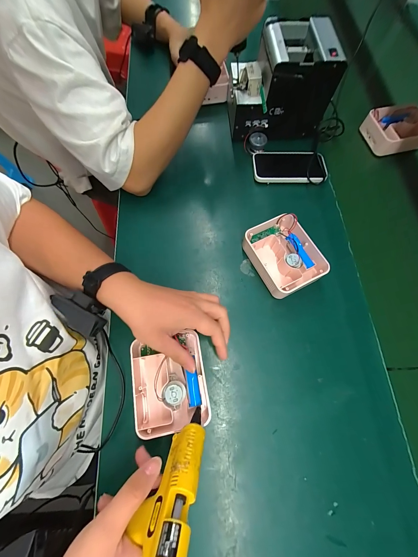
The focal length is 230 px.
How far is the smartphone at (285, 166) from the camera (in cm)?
47.6
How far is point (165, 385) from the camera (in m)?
0.304
